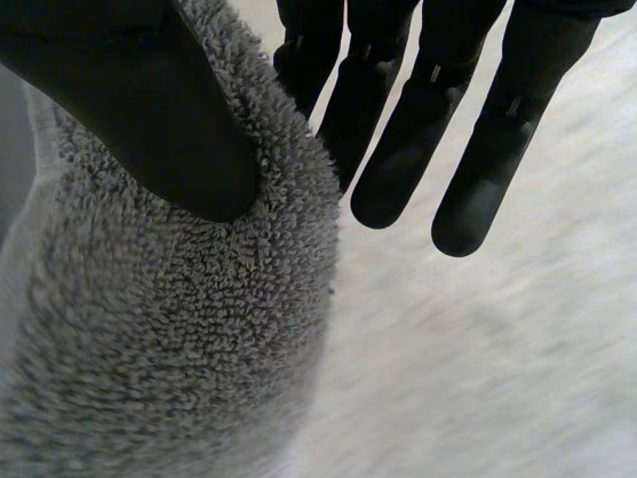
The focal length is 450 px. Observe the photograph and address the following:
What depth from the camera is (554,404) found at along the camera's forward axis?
0.449 m

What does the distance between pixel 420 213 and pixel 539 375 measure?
0.692 feet

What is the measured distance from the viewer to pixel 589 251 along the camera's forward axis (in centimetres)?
48.7

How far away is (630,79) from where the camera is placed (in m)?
0.537

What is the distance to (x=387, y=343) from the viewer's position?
483 mm

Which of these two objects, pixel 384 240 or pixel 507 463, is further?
pixel 384 240

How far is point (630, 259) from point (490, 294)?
155 millimetres

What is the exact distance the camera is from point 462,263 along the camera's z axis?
1.636 ft

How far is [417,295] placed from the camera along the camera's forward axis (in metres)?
0.495

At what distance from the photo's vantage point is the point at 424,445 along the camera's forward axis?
449mm

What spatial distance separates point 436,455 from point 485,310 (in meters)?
0.157

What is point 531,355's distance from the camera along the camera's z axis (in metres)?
0.464

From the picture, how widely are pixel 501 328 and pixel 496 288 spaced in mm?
43

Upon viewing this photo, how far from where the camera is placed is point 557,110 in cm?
53.5

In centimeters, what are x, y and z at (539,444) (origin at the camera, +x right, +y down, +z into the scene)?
(21.8, 20.3, 44.1)

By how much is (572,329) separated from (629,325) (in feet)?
0.189

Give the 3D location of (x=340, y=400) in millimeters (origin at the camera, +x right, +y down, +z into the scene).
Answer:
(23, 169, 468)

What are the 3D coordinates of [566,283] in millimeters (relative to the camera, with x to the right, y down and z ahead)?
(266, 47, 481)

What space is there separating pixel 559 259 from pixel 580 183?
0.307 ft
